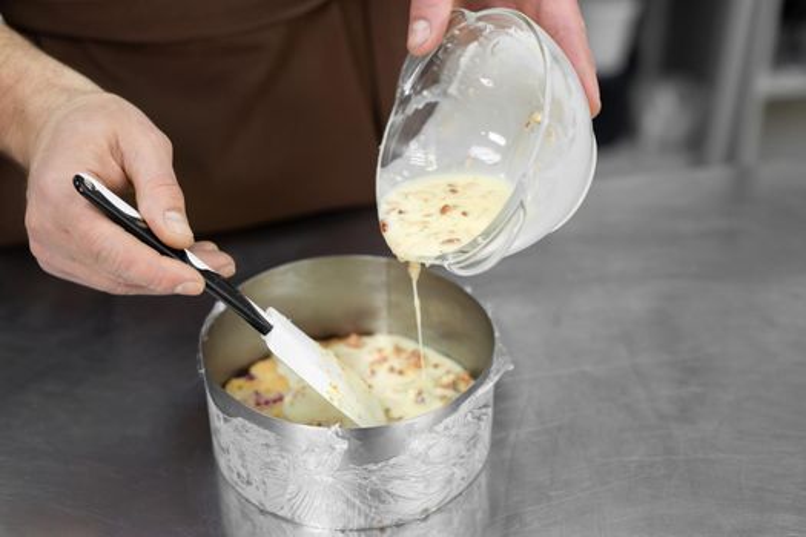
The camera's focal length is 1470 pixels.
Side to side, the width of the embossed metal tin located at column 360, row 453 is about 16 cm.
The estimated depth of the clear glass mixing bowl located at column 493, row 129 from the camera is 85 cm.
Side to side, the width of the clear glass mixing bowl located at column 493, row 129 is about 14 cm.
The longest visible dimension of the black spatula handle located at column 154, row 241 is 13 cm.
